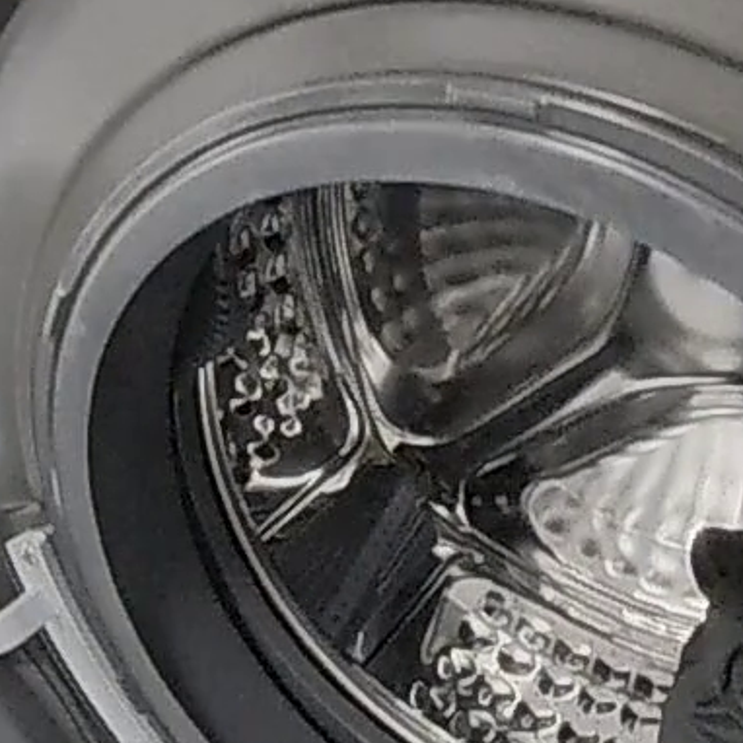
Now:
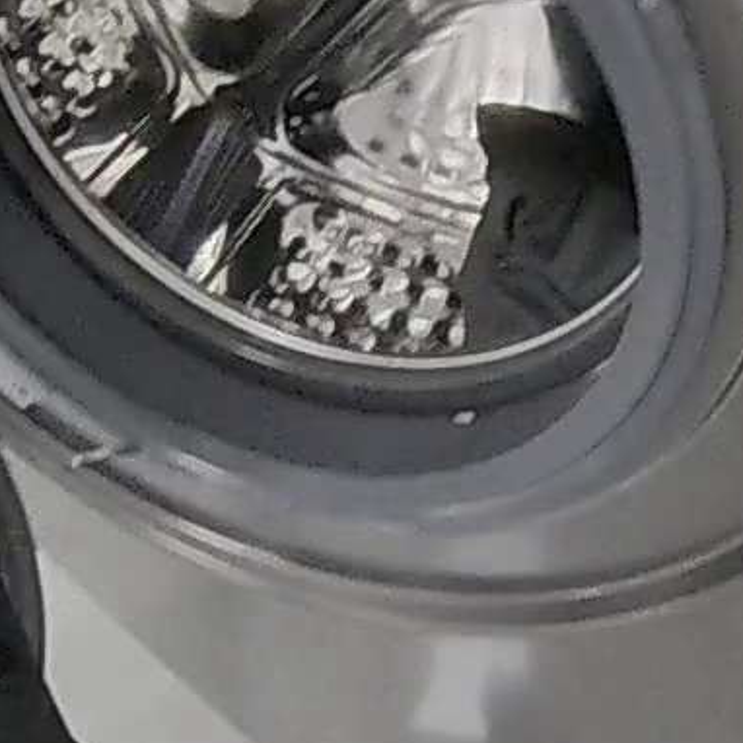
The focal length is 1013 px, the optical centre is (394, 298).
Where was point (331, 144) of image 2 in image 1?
[515, 527]
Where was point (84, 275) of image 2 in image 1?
[249, 655]
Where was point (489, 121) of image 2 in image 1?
[711, 545]
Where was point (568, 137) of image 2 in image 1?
out of view
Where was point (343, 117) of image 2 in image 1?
[532, 501]
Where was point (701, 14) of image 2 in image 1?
out of view
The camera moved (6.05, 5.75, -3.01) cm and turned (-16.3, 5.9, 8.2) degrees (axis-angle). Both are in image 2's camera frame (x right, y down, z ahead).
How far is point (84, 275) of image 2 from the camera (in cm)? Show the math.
In image 1: (249, 655)
Lens distortion: too large to triangulate
Depth ~ 45.4 cm
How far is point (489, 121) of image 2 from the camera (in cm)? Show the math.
In image 1: (711, 545)
Lens distortion: too large to triangulate
Depth ~ 55.3 cm
